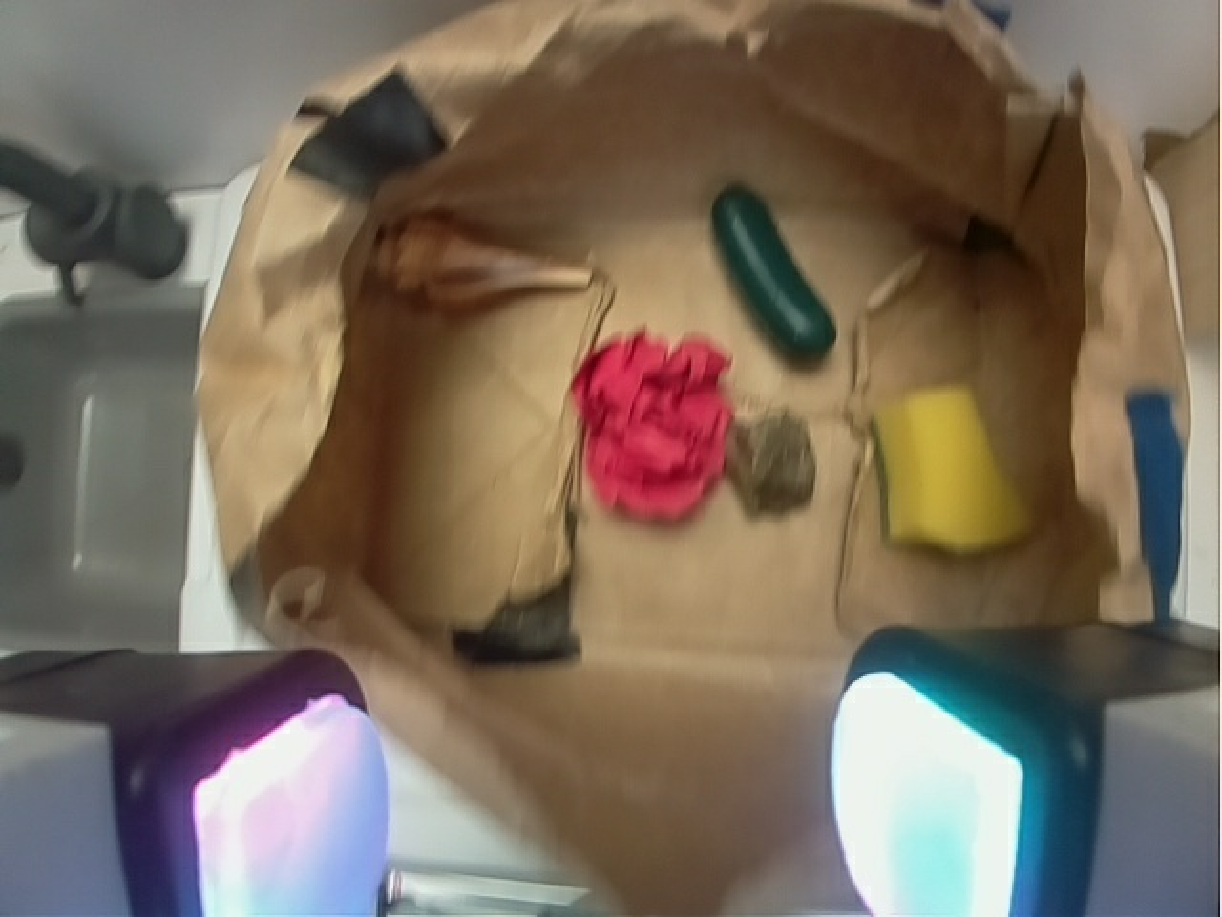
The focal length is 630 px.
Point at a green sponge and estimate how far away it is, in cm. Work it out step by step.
Pixel: (944, 470)
Opposite edges: (942, 389), (960, 552)
Apparent span = sqrt((960 - 942)^2 + (552 - 389)^2) = 164 px
Actual span: about 5.5 cm
Distance = focal length * actual span / apparent span = 630 * 5.5 / 164 = 21.1 cm
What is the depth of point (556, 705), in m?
0.22
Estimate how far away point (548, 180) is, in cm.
25.1
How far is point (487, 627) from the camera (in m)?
0.24
